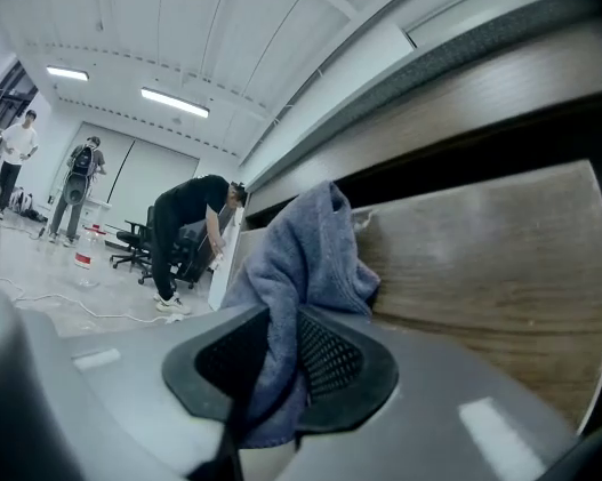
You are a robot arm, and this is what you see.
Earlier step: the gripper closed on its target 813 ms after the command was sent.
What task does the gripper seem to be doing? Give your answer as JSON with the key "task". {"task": "holding a cloth against a wooden surface, possibly to wipe it or put the cloth away"}
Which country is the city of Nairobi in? Kenya
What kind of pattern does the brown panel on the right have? Wood grain
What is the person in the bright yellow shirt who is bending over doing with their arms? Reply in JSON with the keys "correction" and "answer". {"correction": "The person bending over is wearing a black shirt, not a bright yellow one.", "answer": "Their arms are reaching downward."}
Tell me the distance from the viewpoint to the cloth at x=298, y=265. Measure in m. Around 0.11 meters.
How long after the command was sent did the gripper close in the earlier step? The gripper closed 813 ms after the command was sent.
